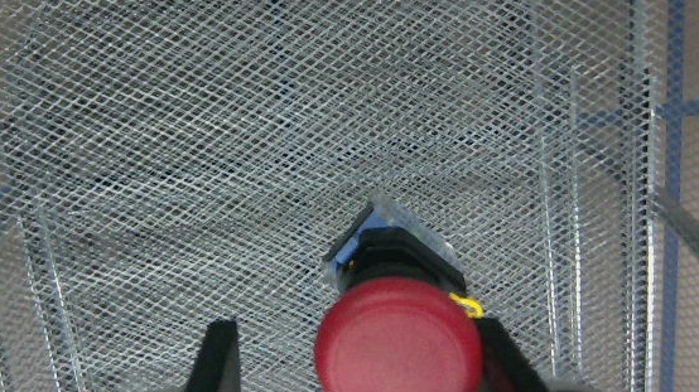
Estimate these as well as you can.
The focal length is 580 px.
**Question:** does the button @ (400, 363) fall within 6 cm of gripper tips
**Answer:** yes

